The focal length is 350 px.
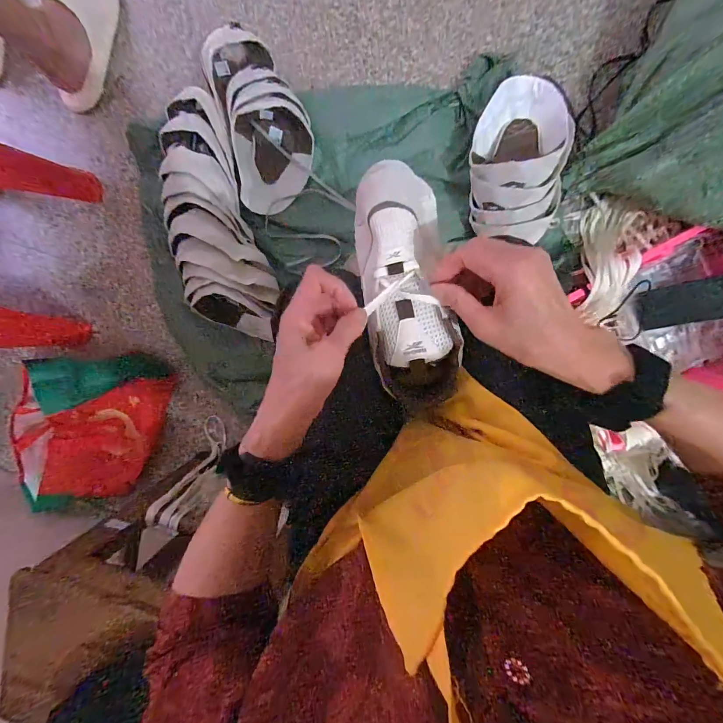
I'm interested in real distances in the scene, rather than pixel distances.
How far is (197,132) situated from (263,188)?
6.23 inches

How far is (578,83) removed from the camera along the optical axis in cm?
70.9

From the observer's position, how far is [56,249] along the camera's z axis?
0.905 metres

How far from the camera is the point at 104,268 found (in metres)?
0.918

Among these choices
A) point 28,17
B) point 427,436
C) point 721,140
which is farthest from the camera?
point 28,17

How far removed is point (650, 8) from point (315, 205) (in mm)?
746

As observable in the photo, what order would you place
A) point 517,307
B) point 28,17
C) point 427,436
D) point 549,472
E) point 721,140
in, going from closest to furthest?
point 517,307 < point 549,472 < point 427,436 < point 721,140 < point 28,17

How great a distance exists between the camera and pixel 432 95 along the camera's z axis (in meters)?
0.738

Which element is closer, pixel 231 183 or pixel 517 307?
pixel 517 307

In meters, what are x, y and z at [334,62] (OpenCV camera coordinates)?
(-0.059, -0.651, 0.753)

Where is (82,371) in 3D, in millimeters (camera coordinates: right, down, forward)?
(-736, 27, 911)

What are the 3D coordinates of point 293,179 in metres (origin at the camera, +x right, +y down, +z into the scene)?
(-0.152, -0.405, 0.770)

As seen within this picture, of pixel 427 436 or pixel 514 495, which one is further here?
pixel 427 436

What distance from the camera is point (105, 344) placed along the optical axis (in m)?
0.950

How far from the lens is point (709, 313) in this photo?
685 millimetres

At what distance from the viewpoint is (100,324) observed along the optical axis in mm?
945

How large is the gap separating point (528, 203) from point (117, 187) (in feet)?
3.207

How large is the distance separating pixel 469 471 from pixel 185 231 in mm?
686

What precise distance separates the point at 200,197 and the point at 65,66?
49.4 centimetres

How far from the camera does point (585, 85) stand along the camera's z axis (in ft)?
2.323

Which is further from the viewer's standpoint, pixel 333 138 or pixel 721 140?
pixel 333 138

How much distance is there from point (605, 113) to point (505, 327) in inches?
29.07

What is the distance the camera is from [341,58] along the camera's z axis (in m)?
0.751
